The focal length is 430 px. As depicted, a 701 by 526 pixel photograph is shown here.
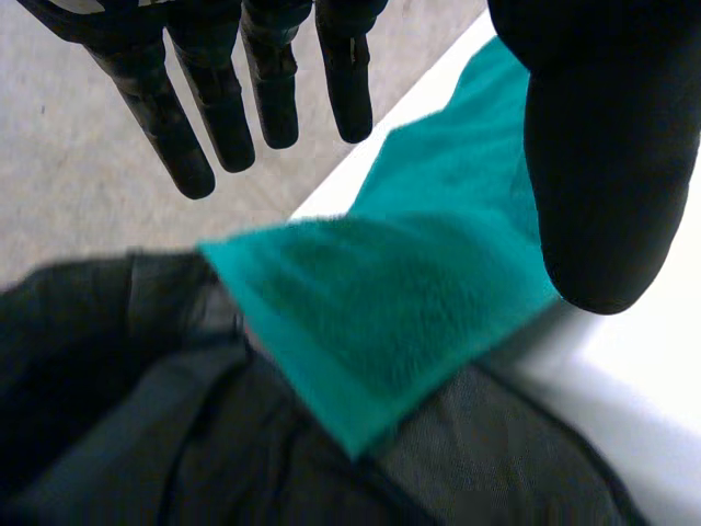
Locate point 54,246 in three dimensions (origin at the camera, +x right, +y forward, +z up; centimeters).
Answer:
(-37.8, 54.3, 2.6)

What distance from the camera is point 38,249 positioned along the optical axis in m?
0.536

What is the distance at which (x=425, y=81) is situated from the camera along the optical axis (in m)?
0.719

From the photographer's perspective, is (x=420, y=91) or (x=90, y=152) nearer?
(x=90, y=152)

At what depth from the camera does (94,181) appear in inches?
21.91

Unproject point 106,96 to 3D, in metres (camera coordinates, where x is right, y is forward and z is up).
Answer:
(-0.318, 0.554, 0.221)

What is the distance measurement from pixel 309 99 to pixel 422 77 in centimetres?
22.4

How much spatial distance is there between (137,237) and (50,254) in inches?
4.04

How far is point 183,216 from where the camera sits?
0.610 metres

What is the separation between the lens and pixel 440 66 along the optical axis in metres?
0.733

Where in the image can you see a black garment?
[133, 416]

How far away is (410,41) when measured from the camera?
0.754 m

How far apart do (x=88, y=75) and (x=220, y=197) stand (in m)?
0.221

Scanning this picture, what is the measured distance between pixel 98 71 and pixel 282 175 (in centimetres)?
27.3

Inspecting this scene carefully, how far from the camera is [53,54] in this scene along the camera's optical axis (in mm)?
524

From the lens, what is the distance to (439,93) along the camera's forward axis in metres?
0.600

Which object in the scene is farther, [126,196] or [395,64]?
[395,64]
